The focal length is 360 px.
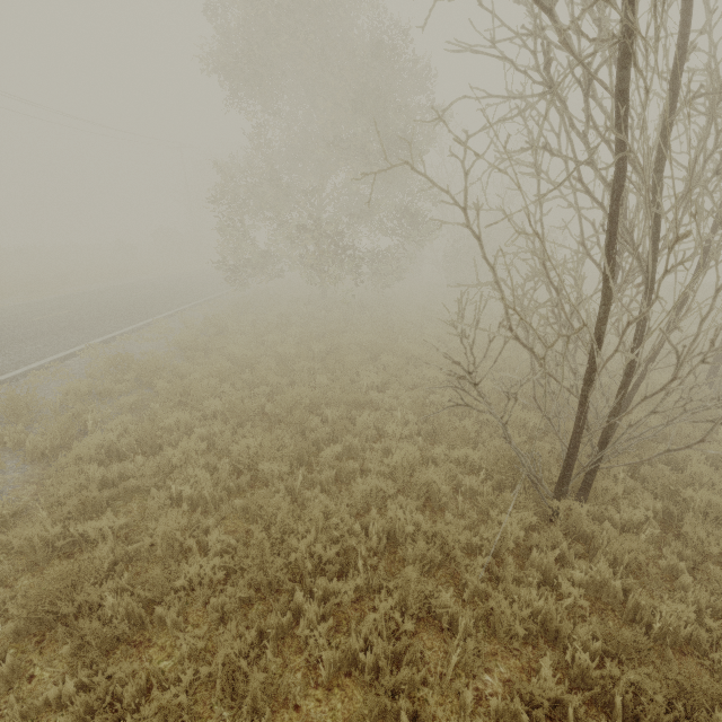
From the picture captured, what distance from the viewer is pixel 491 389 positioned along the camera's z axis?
31.2 ft

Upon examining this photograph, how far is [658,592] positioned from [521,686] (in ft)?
7.66

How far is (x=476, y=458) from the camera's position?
618cm

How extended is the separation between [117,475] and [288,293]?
1729 centimetres

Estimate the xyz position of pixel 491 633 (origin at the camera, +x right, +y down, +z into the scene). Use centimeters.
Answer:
(139, 291, 385)

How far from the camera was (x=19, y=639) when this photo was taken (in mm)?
3639

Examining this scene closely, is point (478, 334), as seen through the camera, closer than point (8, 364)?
No

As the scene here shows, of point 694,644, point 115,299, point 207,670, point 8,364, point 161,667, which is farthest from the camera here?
point 115,299

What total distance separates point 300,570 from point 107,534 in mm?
2459

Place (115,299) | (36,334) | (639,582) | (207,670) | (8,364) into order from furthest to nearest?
1. (115,299)
2. (36,334)
3. (8,364)
4. (639,582)
5. (207,670)

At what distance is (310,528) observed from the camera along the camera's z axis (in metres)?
4.39

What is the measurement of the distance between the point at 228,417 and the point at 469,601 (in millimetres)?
5351

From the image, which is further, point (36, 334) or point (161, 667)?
point (36, 334)

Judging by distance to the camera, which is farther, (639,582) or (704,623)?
(639,582)

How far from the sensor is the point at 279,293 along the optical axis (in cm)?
2091

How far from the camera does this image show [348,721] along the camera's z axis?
314 centimetres

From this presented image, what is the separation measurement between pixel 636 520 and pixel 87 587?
6.97m

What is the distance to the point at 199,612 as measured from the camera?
399cm

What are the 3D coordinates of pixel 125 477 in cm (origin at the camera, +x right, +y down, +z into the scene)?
(-381, 189, 585)

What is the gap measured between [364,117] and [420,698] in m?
15.9

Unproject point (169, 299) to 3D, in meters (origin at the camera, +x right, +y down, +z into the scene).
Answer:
(-9.72, -3.12, 18.34)

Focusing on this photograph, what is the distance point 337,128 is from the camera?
50.0 ft

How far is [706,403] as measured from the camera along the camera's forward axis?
4.77 m
